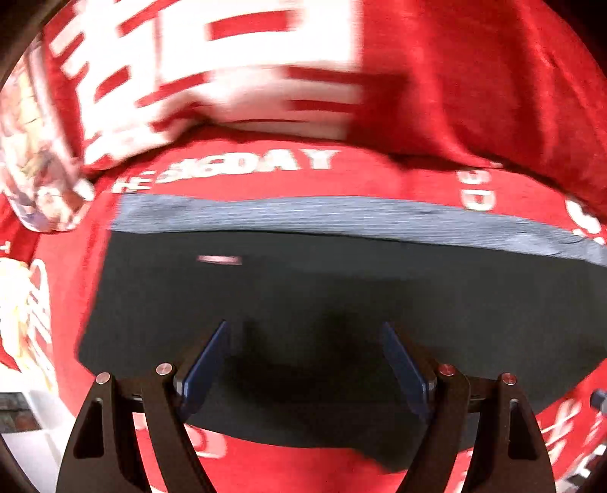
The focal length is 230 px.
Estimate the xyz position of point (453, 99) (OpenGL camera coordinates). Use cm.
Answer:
(10.4, 11.0, -10.9)

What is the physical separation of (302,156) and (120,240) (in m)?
0.197

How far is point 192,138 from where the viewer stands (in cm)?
20.0

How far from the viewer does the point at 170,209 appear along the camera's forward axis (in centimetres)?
17.8

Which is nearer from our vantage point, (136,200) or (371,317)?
(371,317)

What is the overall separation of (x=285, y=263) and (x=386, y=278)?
70mm

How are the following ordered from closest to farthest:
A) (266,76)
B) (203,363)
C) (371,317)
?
(203,363) → (266,76) → (371,317)

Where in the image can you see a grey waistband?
[342,216]

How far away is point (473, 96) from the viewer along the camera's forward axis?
103 millimetres

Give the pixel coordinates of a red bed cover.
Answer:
(342, 470)

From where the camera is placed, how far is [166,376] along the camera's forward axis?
0.064 meters

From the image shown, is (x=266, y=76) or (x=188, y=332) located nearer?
(x=266, y=76)

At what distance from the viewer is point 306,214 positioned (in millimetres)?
165

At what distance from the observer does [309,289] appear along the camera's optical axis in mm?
157

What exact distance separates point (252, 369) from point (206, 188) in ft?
0.506

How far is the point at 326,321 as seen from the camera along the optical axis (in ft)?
0.492

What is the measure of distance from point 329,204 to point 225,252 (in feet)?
0.277

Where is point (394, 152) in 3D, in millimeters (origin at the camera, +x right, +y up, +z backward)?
(78, 92, -177)

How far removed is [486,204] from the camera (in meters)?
0.168
